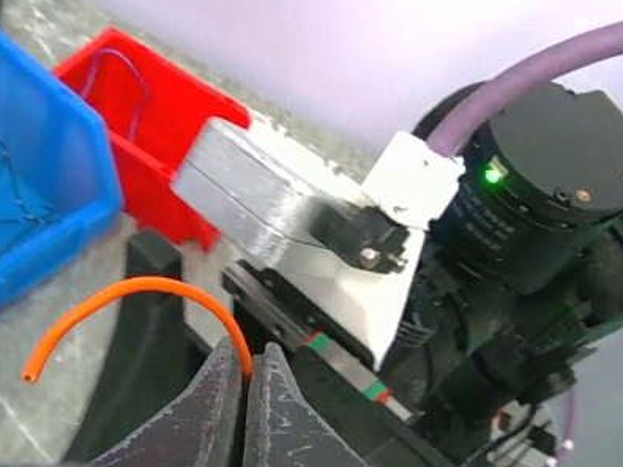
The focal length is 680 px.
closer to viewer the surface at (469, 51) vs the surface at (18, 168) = The surface at (18, 168)
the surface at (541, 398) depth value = 51.0 centimeters
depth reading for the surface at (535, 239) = 22.5 centimeters
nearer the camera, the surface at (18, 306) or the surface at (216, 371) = The surface at (216, 371)
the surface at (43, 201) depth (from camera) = 54.5 centimeters
